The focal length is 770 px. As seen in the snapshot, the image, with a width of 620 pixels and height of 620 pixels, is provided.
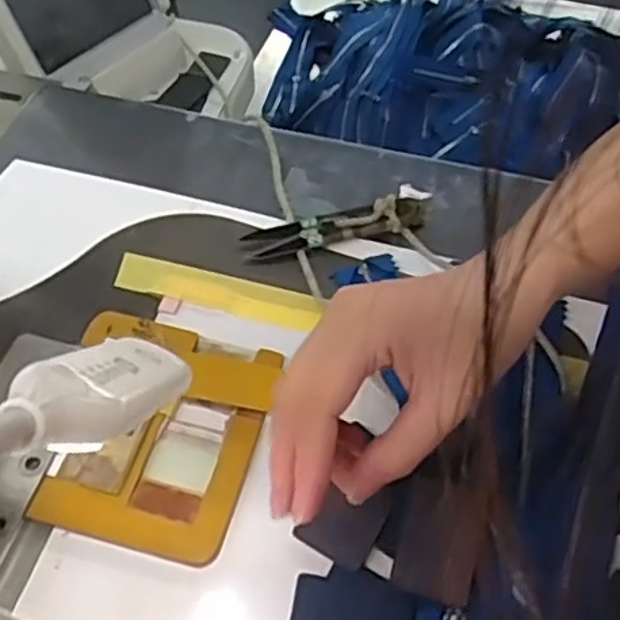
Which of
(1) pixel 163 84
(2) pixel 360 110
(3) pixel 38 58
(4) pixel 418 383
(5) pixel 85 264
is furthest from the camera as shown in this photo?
(2) pixel 360 110

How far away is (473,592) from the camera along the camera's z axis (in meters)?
0.352

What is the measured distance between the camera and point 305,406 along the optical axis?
28.8cm

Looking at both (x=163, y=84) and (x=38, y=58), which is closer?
(x=38, y=58)

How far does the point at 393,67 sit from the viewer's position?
81.7 centimetres

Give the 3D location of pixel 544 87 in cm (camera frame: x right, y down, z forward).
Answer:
(26.4, -25.0, 83.6)

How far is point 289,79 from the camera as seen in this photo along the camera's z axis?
95.1 centimetres

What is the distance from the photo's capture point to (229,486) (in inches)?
15.16

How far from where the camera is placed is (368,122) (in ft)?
2.688

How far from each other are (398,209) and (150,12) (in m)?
0.389

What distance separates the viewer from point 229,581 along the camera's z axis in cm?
36.0

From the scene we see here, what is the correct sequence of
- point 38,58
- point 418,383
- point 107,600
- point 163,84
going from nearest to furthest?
1. point 418,383
2. point 107,600
3. point 38,58
4. point 163,84

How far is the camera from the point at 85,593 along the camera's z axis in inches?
14.12

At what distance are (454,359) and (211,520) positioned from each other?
0.480 ft

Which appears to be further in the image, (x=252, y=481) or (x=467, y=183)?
(x=467, y=183)

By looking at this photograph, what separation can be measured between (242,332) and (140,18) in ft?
1.355

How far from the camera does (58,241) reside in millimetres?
514

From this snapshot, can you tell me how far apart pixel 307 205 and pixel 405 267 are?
78 mm

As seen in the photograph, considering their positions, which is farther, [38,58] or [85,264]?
[38,58]

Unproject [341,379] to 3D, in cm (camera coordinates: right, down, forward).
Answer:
(1.2, 2.5, 29.0)

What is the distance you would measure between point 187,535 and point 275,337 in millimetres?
114

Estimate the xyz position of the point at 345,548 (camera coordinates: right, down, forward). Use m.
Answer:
(0.017, 0.109, 0.366)

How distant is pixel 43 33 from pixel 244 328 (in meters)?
0.380
